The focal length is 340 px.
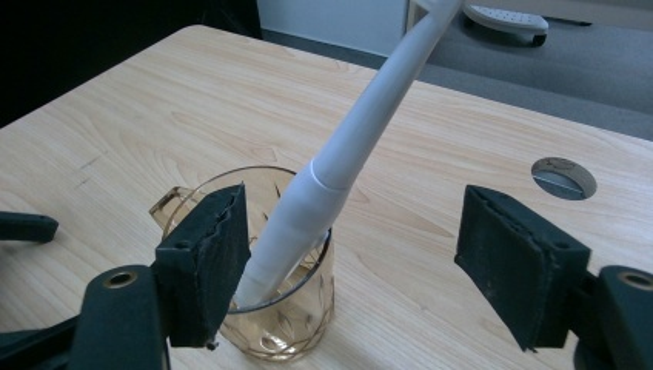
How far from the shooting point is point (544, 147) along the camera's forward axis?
12.35 inches

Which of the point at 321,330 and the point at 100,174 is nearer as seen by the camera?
the point at 321,330

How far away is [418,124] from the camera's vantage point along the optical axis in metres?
0.345

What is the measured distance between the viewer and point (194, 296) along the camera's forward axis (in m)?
0.066

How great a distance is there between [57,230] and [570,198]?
1.417 ft

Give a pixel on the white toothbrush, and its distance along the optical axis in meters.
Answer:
(344, 165), 0.114 meters

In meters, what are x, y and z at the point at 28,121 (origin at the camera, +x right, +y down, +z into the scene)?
(-0.348, -0.074, 0.388)

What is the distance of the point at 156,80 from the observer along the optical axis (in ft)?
1.410

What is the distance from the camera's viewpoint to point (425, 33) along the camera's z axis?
0.307 ft

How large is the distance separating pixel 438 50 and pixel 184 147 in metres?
1.575

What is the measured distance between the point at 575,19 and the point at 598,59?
23.62 inches

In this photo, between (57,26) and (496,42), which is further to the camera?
(496,42)

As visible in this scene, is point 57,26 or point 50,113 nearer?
point 50,113

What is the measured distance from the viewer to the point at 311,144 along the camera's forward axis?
0.334 metres

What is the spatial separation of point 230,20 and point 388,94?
5.145ft

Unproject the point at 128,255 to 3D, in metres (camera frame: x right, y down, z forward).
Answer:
(-0.155, 0.056, 0.262)

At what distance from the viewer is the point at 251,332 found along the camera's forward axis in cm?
14.5

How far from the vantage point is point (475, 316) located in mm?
217
